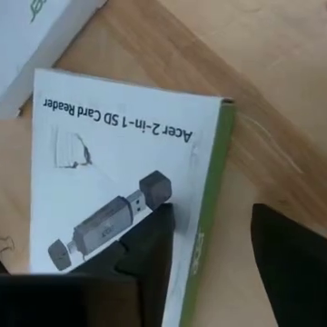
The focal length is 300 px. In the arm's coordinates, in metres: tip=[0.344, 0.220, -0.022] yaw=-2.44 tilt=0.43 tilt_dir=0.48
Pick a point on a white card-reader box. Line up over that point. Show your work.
White card-reader box: at (119, 183)
Spot straight below the gripper: (211, 215)
Gap right in the image ≈ -0.028 m
Gap up in the image ≈ 0.013 m
Image right, in the arm's axes = (cos(yaw), sin(yaw)) = (cos(-2.44), sin(-2.44)) = (-0.764, -0.645)
Image up, in the arm's axes = (-sin(yaw), cos(yaw)) = (0.645, -0.764)
Move = gap right × image right + gap up × image up = -0.028 × (-0.764, -0.645) + 0.013 × (0.645, -0.764) = (0.030, 0.008) m
New position = tip + move = (0.344, 0.220) + (0.030, 0.008) = (0.374, 0.228) m
Length of the move = √(0.030² + 0.008²) = 0.031 m
Lined up before the move (within 0.02 m)? 0.031 ≥ 0.02, so no
